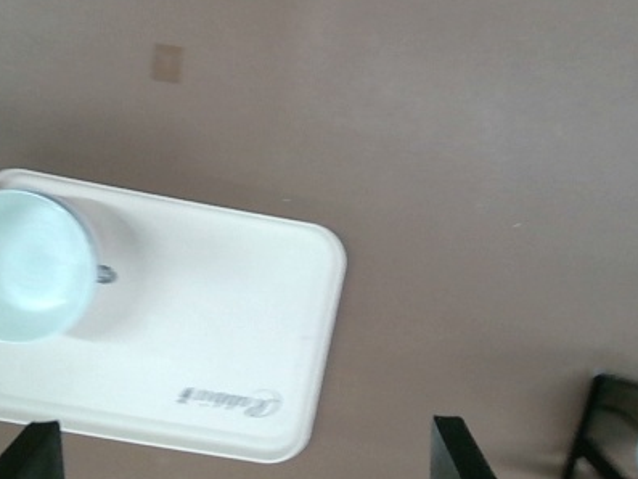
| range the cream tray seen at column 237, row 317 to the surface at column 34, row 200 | 19.2 cm |
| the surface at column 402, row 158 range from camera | 52.6 cm |
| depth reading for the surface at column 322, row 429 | 57.2 cm |
